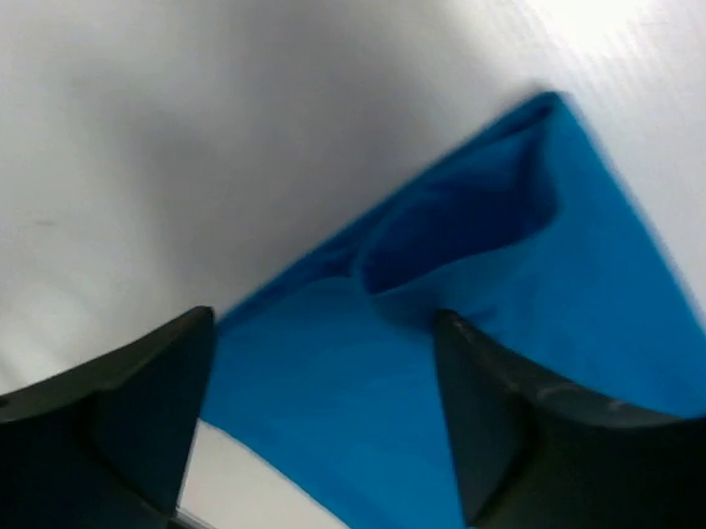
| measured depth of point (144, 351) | 10.3 cm |
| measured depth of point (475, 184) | 16.3 cm |
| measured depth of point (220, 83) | 15.8 cm |
